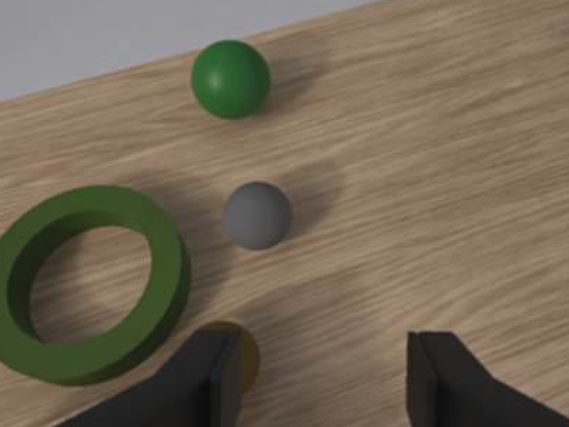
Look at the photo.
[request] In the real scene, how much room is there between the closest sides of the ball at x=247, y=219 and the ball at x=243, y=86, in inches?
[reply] roughly 2.1 inches
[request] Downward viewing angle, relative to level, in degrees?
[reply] roughly 64°
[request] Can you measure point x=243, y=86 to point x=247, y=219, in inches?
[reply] roughly 3.5 inches
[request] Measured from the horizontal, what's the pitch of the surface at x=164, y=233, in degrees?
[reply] roughly 0°
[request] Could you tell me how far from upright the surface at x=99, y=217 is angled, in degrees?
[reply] roughly 0°
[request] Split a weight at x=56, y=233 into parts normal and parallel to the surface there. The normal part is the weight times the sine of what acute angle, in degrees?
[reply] roughly 0°
